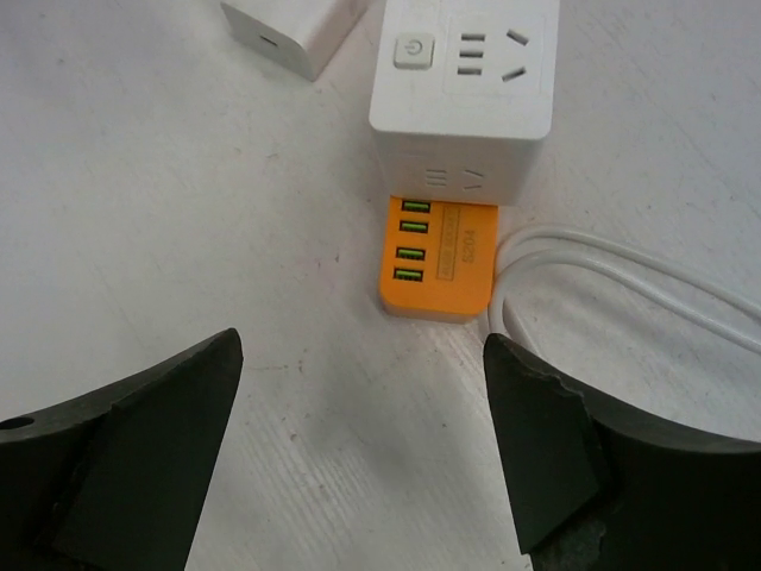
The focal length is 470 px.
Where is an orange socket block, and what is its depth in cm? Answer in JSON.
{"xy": [440, 250], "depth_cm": 20.4}
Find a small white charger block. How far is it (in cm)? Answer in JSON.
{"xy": [300, 35], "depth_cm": 22.6}
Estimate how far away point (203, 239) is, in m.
0.244
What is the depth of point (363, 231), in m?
0.239
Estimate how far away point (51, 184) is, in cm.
25.6
